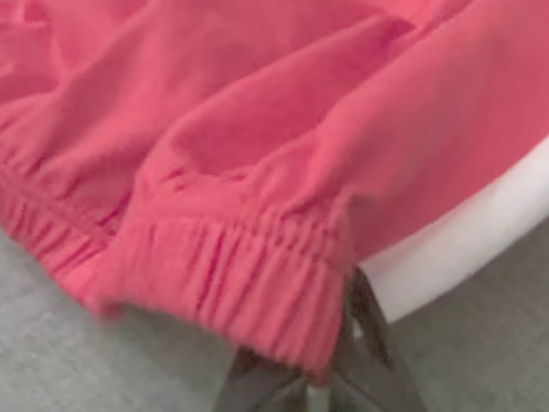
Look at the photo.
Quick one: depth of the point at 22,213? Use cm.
14.7
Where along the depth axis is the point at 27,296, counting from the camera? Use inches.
6.0
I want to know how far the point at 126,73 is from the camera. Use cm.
15.9
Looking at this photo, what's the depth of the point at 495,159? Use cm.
14.4
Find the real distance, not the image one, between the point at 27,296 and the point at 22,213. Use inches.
0.9
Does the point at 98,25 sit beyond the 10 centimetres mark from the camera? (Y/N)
Y
